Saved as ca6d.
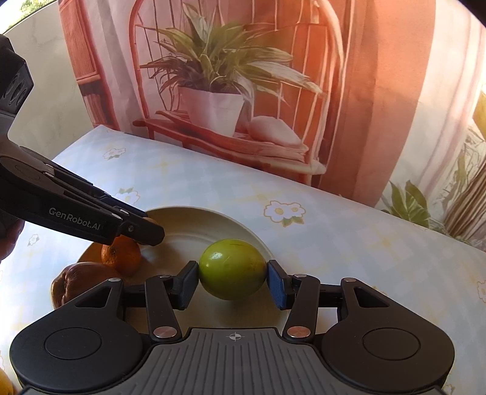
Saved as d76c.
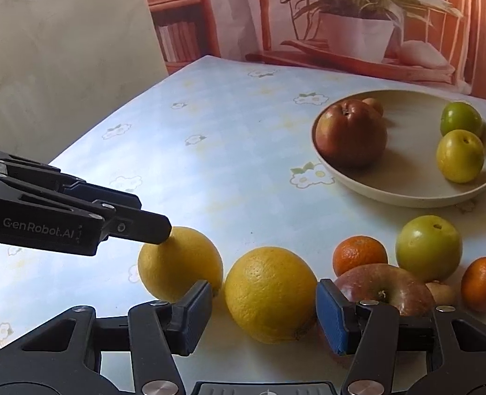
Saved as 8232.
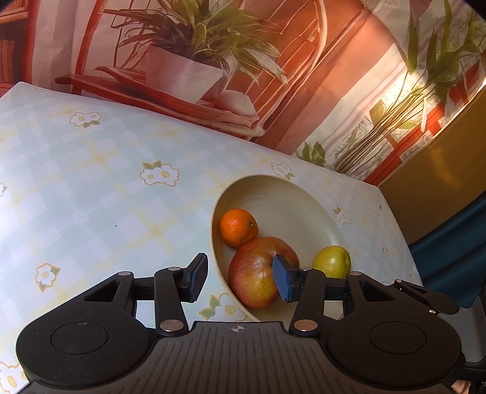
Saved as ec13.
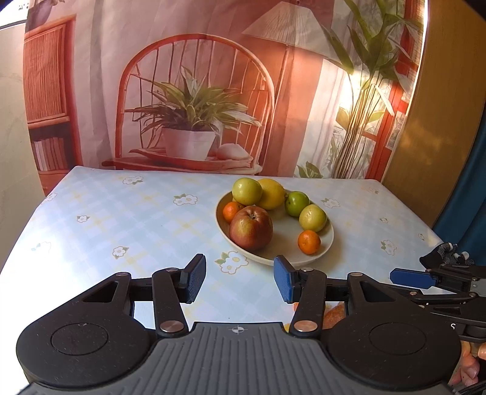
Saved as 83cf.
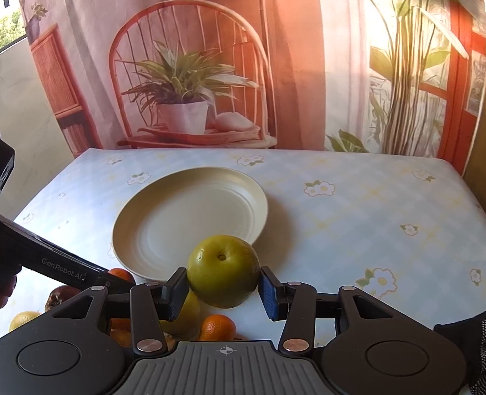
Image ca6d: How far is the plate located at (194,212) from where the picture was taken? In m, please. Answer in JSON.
{"result_m": 0.213}
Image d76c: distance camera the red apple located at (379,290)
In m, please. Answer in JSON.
{"result_m": 0.166}
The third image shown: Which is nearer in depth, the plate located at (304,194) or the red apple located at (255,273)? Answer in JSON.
{"result": "red apple"}
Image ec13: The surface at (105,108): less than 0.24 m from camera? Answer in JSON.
{"result": false}
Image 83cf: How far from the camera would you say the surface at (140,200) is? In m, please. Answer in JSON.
{"result_m": 0.334}
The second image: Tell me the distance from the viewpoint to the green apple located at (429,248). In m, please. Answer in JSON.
{"result_m": 0.198}
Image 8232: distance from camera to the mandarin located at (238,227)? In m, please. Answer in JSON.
{"result_m": 0.211}
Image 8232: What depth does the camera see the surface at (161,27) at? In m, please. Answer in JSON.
{"result_m": 0.266}
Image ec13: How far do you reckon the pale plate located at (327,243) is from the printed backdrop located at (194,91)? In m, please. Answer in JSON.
{"result_m": 0.443}
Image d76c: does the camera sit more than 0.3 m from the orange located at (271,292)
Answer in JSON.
{"result": false}
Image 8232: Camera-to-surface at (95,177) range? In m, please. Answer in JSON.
{"result_m": 0.202}
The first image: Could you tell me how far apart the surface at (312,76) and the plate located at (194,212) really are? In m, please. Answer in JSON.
{"result_m": 0.233}
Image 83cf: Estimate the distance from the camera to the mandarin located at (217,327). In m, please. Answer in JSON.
{"result_m": 0.172}
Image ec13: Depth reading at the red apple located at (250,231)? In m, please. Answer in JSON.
{"result_m": 0.290}
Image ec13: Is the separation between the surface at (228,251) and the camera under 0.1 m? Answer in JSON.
{"result": false}
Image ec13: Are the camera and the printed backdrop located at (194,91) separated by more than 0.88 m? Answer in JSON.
{"result": false}
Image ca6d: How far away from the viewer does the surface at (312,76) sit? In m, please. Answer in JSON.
{"result_m": 0.251}
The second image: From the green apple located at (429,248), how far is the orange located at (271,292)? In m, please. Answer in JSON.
{"result_m": 0.112}
